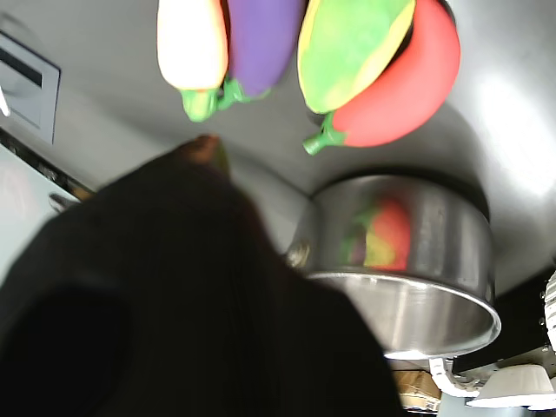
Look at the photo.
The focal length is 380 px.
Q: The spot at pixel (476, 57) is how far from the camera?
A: 187 millimetres
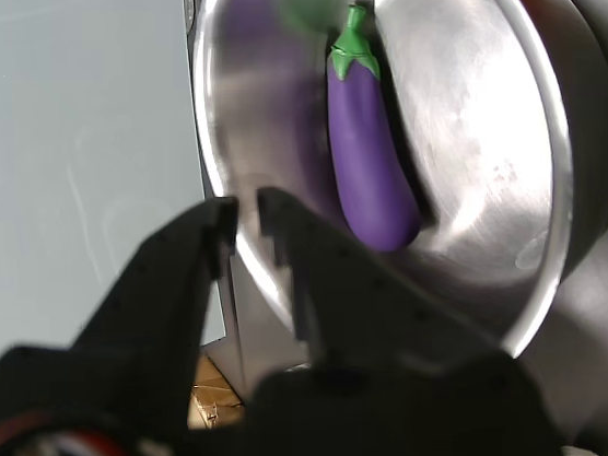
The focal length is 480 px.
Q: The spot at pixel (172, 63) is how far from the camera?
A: 469 millimetres
